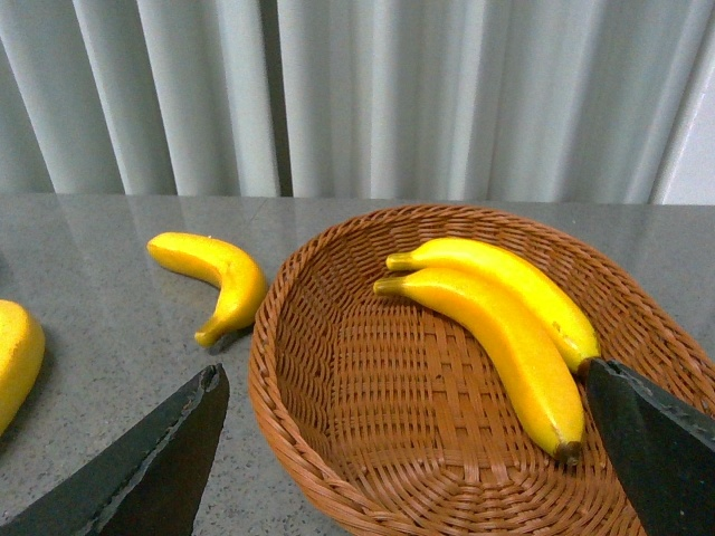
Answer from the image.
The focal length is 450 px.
Prompt: Tell me the distance from the viewpoint to the point at (286, 519). [centimeters]
Response: roughly 23.3 cm

Prompt: What depth does the camera see the point at (226, 104) at, in centimeters?
Response: roughly 62.5 cm

Prompt: Does the point at (544, 474) or the point at (679, 163) sit farther from the camera?
Response: the point at (679, 163)

Prompt: I'd like to know which is nearer the camera: the point at (694, 334) or the point at (639, 259).
Response: the point at (694, 334)

